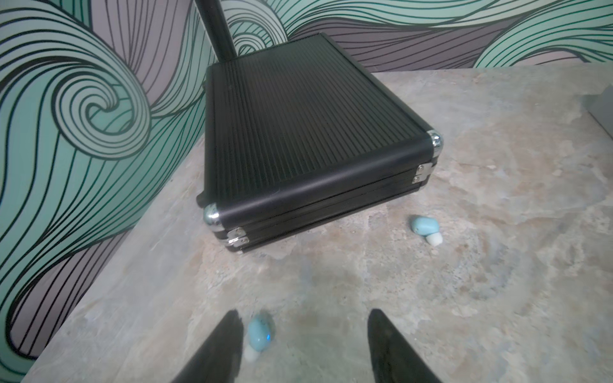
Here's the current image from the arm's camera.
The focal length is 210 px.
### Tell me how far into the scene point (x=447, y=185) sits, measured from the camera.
22.6 cm.

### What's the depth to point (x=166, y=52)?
32.0 cm.

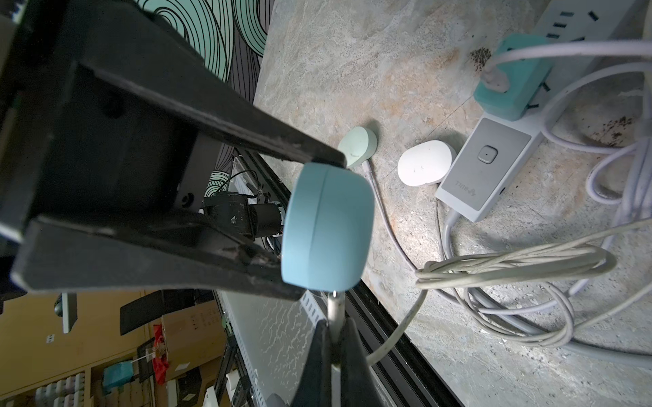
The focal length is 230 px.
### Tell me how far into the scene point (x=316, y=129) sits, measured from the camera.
39.7 cm.

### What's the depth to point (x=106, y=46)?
6.4 cm.

